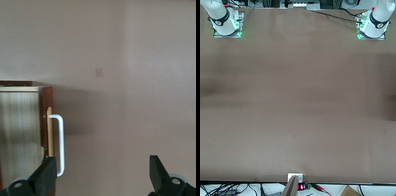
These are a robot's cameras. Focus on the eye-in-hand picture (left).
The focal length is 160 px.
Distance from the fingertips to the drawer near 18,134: 0.359 metres.
